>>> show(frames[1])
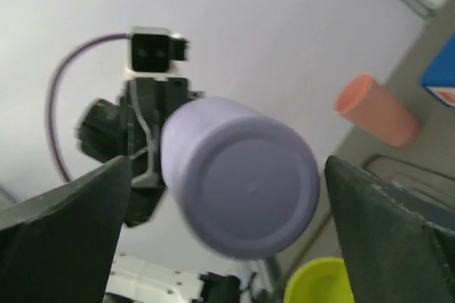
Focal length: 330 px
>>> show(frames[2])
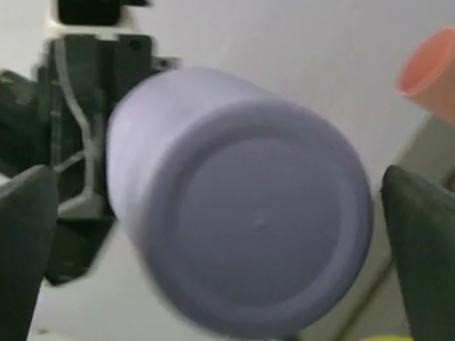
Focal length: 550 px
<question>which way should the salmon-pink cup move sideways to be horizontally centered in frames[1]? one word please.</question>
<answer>left</answer>
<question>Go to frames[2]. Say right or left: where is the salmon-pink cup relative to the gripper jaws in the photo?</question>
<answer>right</answer>
